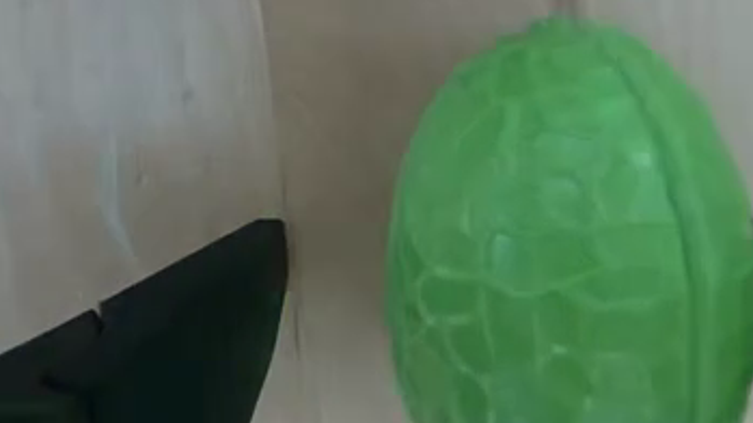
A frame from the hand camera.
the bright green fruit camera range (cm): 8
